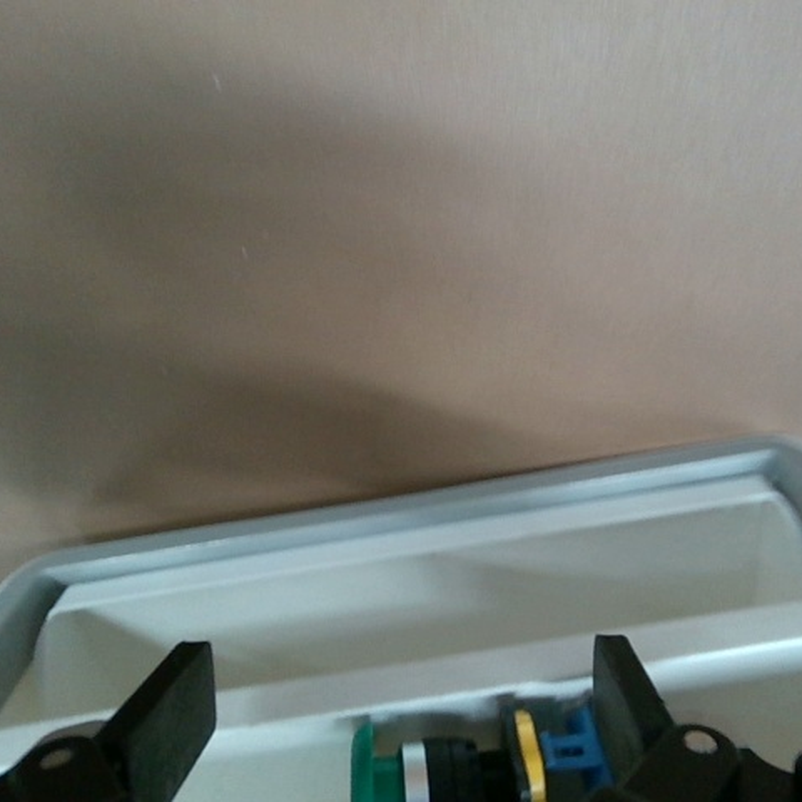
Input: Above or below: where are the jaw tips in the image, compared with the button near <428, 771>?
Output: above
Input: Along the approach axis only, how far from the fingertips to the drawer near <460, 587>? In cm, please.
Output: about 5.6 centimetres
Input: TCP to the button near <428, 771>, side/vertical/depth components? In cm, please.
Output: right 0.6 centimetres; down 1.5 centimetres; back 2.5 centimetres
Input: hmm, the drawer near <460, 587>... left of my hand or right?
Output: right
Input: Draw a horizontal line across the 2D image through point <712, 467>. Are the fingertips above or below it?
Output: below
